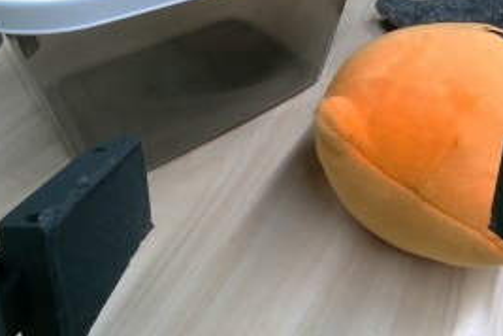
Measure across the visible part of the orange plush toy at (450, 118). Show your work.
Physical span ≈ 12.0 cm
Endpoints: (394, 246), (491, 27)
Span in the image = sqrt((491 - 394)^2 + (246 - 27)^2) = 240 px
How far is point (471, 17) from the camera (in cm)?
37.9
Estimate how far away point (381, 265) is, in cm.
22.0
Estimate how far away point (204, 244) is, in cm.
22.2
